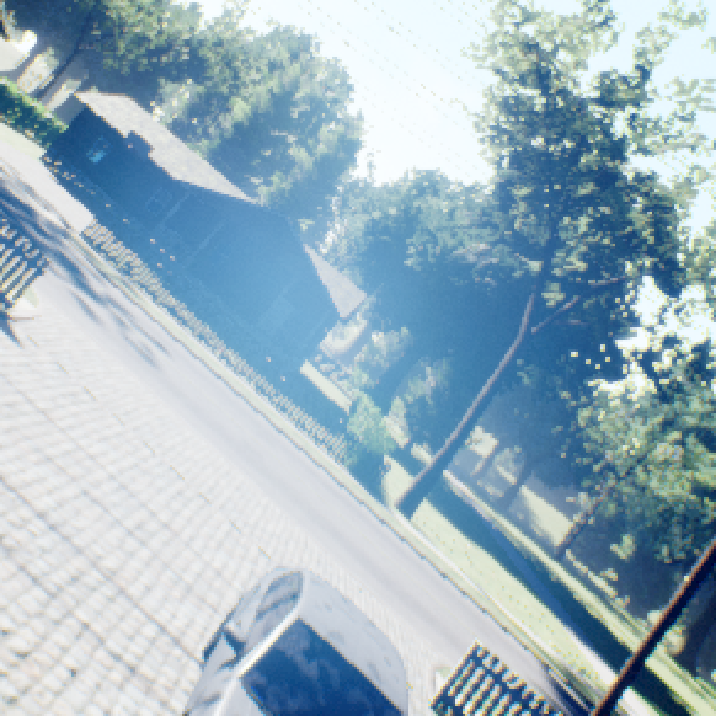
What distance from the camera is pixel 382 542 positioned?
2404 cm

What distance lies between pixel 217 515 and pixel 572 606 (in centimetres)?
4512

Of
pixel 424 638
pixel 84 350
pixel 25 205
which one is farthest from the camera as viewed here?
pixel 25 205

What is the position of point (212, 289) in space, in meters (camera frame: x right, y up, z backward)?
(-8.38, 4.22, -45.00)

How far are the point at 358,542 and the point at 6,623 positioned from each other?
571 inches

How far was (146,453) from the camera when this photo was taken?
560 inches

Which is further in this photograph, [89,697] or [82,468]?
[82,468]

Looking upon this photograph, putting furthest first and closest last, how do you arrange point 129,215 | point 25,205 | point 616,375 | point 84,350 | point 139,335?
point 129,215 → point 616,375 → point 25,205 → point 139,335 → point 84,350

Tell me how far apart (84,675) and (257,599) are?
1933 mm

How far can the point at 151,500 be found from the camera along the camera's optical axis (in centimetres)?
1253

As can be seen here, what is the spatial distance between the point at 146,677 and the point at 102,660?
1.87ft

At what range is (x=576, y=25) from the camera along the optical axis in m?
30.3

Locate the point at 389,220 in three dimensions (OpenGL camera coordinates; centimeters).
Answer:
(235, 1066, -5847)

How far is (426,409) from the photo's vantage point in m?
67.1

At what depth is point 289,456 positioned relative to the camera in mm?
24452

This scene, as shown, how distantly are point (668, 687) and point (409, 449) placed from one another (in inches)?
929

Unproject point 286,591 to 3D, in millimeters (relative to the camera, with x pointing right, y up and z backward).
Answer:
(-759, -2283, -8781)

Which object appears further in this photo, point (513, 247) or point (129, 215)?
point (513, 247)

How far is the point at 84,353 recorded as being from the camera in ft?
53.8

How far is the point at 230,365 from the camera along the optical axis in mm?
30579

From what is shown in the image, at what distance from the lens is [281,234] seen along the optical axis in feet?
137

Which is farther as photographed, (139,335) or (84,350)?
(139,335)

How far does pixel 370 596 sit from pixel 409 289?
137 ft
